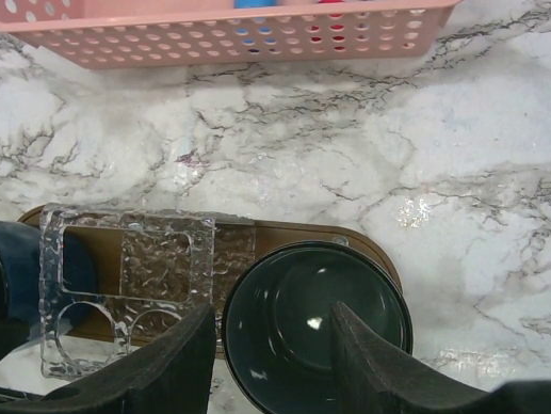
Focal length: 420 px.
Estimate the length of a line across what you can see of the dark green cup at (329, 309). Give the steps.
Physical size ≈ 8.9 cm
Opposite edges: (247, 397), (374, 262)
Size in the image = sqrt((374 - 247)^2 + (397 - 262)^2) = 185 px
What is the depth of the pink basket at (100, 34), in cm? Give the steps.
Physical size ≈ 26.4 cm
Opposite edges: (13, 34), (436, 34)
Size in the image = 436 - 13 = 423 px
Distance from the camera = focal length * physical size / size in the image = 420 * 26.4 / 423 = 26.2 cm
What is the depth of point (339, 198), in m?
0.30
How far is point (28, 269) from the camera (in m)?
0.24
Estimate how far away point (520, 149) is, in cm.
28.1
